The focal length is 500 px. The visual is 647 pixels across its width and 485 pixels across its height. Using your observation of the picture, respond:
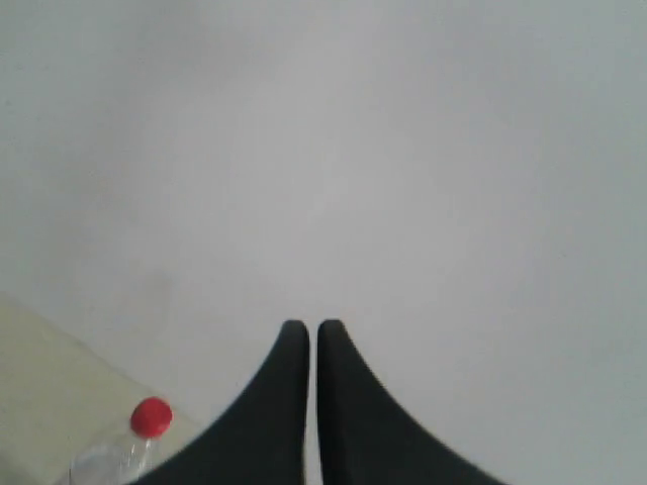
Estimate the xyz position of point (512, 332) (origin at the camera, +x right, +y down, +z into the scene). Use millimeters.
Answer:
(200, 116, 527)

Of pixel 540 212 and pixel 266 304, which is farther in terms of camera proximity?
pixel 266 304

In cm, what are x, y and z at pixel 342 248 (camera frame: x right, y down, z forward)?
(2.2, 2.8, 54.4)

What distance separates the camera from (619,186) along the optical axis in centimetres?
47.7

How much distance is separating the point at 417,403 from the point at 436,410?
22mm

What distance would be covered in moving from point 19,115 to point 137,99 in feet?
0.48

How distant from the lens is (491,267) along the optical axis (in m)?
0.52

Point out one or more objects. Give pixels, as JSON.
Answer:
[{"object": "water bottle", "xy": [136, 438]}]

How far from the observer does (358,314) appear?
0.56 meters

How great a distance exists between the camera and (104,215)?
1.922 feet

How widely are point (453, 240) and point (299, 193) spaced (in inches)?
6.64

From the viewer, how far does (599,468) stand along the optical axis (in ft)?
1.77

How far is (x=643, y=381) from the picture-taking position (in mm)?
511

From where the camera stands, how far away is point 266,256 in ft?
1.85

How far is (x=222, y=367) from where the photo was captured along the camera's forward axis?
0.60 metres

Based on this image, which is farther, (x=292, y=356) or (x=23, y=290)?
(x=23, y=290)

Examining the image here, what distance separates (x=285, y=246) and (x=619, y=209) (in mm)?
335

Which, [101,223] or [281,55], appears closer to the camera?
[281,55]
